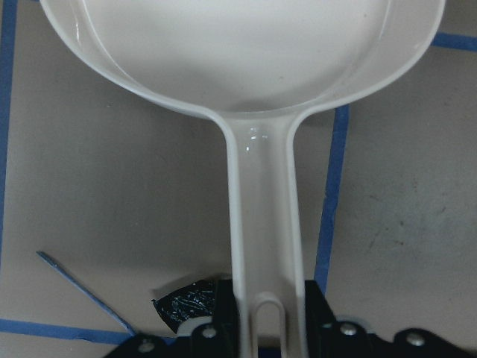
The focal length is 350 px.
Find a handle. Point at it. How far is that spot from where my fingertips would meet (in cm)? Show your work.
Where the fingertips would meet: at (267, 304), depth ≈ 16.0 cm
Handle: at (267, 261), depth ≈ 14.4 cm
Forward = object depth - fingertip depth = 14.4 - 16.0 = -1.6 cm
Right of the fingertips ≈ -0.1 cm
Down from the fingertips ≈ -2.4 cm
Total distance = √(forward² + right² + down²) = √((-1.6)² + (-0.1)² + (-2.4)²) = 2.9 cm
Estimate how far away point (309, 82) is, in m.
0.214
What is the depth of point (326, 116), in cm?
24.2
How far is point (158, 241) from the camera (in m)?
0.245
